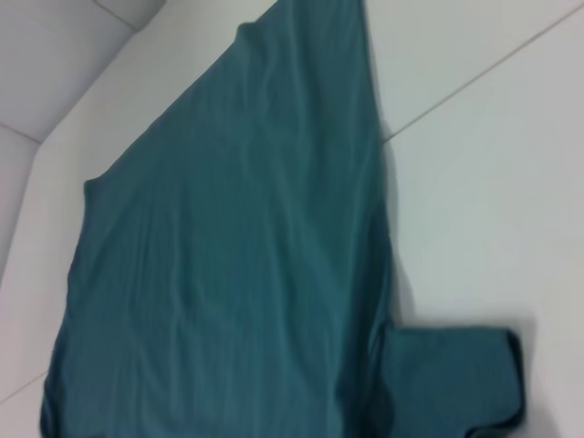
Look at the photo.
viewer distance to the point at (39, 181) ... 114 cm
lens-to-point at (484, 211) distance ... 33 cm
nearest to cam (the point at (69, 36)|the point at (411, 422)) ... the point at (411, 422)
range the point at (39, 181) to the point at (145, 184) ... 55 cm
depth at the point at (196, 391) ... 46 cm
